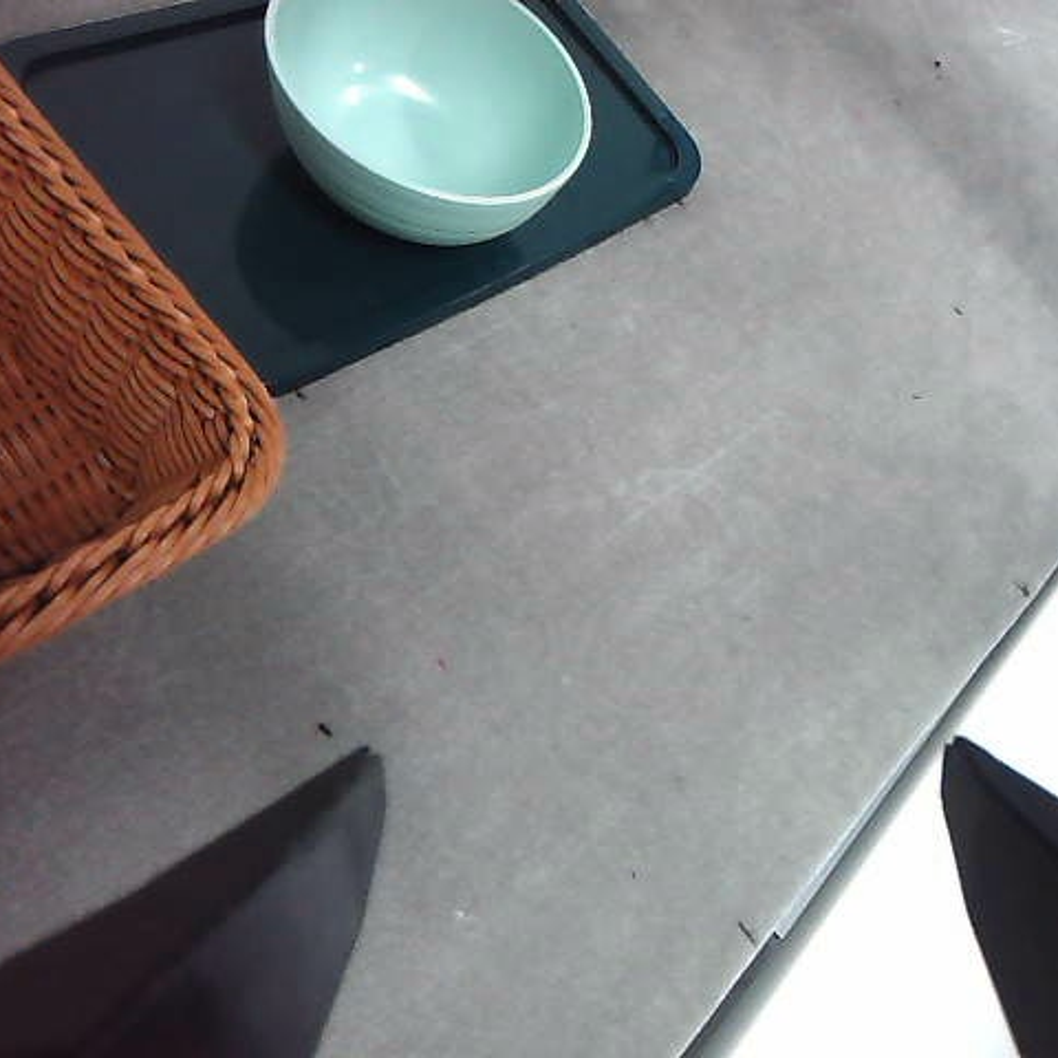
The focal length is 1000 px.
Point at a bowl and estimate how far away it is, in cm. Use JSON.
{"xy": [422, 109], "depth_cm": 43.1}
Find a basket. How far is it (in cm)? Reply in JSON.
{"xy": [76, 441], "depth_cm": 31.4}
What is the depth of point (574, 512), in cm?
39.1
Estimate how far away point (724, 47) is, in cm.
55.4
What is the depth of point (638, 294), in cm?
45.3
